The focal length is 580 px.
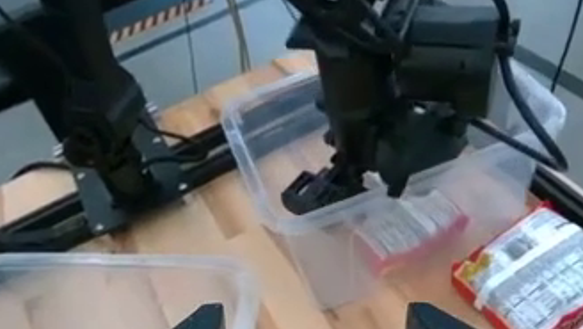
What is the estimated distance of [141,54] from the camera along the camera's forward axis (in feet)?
8.461

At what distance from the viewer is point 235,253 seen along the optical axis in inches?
24.28

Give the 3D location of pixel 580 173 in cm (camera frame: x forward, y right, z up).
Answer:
(171.3, 83.9, -3.0)

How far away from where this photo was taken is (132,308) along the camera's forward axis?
1.919 feet

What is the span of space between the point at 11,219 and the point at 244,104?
346 mm

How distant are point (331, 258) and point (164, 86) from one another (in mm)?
1969

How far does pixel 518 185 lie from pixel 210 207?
335 mm

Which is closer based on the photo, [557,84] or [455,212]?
[455,212]

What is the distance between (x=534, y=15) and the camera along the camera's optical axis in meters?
2.355

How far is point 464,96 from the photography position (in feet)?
1.333

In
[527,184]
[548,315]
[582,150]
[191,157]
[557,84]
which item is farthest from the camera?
[557,84]

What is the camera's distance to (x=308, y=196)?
49.1cm

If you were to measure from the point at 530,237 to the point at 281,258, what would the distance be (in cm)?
24.0

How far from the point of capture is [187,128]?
0.795 meters

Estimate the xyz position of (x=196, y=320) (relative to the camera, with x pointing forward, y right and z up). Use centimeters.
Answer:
(9.5, -1.6, -2.6)

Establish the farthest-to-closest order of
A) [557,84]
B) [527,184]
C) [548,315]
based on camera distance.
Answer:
[557,84] > [527,184] > [548,315]

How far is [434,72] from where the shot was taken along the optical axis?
403 mm

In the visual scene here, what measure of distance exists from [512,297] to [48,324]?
0.459 m

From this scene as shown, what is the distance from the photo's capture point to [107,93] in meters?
0.580

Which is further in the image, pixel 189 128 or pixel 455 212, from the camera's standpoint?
pixel 189 128

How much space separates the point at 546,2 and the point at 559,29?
0.661ft

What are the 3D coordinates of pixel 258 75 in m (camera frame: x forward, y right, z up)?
(0.863, -0.049, 0.128)

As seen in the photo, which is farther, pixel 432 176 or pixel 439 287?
pixel 439 287
